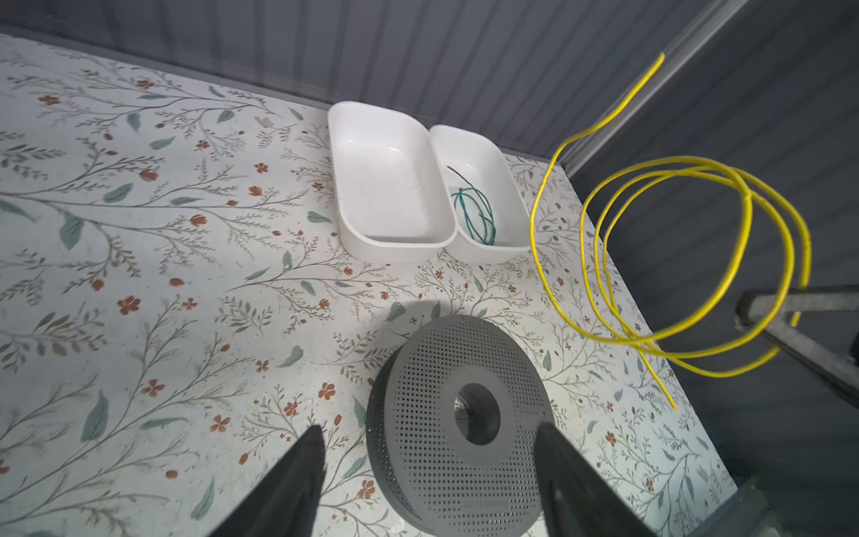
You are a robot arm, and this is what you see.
(1) Would going 100 cm forward leave the gripper's fingertips short of the white tray @ column 395, row 207? Reply YES or NO.
Solution: NO.
(2) Which direction on screen, down or up, brings the white tray @ column 395, row 207 to the grey perforated spool @ column 457, row 483?
Solution: Down.
(3) Which way, closer to the camera or farther from it, must the grey perforated spool @ column 457, row 483 be carried to arrive at the white tray @ column 395, row 207?
Solution: Farther.
(4) Which sideways move, left or right, gets the gripper away from the white tray @ column 395, row 207?
Solution: Right.
(5) With the grey perforated spool @ column 457, row 483 held fixed, is a leftward move what the gripper needs to line up with it? Reply YES or NO.
Solution: NO.
